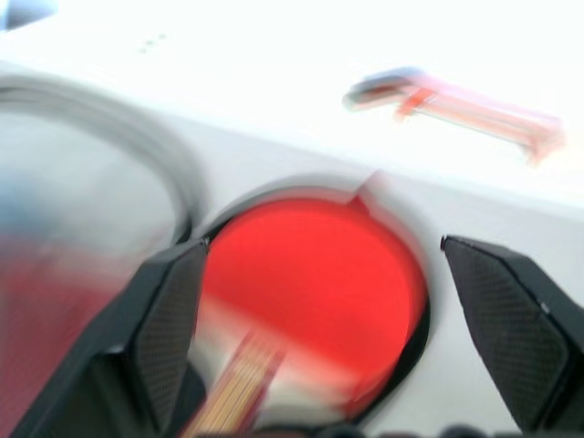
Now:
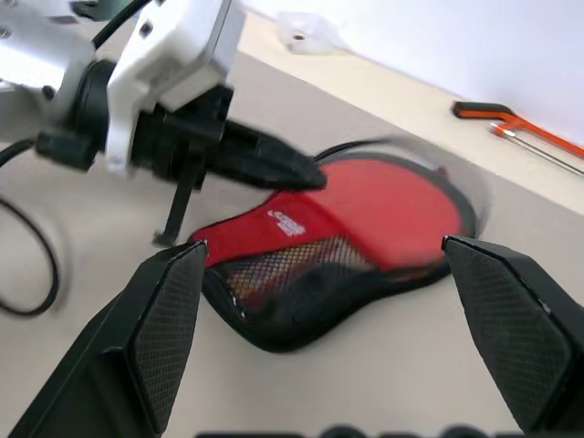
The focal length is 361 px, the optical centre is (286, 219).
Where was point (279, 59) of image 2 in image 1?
[132, 83]
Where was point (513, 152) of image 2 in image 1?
[426, 134]
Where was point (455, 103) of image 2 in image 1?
[352, 87]
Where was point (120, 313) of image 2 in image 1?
on the gripper
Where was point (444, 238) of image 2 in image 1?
on the gripper
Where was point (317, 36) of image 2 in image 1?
[173, 40]
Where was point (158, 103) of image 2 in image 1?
out of view
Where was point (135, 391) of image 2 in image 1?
on the gripper
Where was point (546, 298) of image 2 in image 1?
on the gripper
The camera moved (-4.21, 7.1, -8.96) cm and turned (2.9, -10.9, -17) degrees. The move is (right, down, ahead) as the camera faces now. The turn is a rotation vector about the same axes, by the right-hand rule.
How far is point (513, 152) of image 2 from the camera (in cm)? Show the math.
In image 1: (426, 134)
Lens distortion: small
Without the rotation = (426, 134) rotated by (-2.9, 10.9, 17) degrees = (529, 204)
Parallax in y = 204 - 152 = 52 px
Pixels from centre = 204 - 219 = -15 px
Depth = (focal length * move down - pixels from centre * move ahead) / parallax = (361 * 7.1 - (-15) * (-8.96)) / 52 = (2563.1 - 134.4) / 52 = 2428.7 / 52 = 46.7 cm
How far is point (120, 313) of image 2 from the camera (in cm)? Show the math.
In image 1: it moves with the camera, so can't triangulate
Estimated depth ≈ 6.5 cm
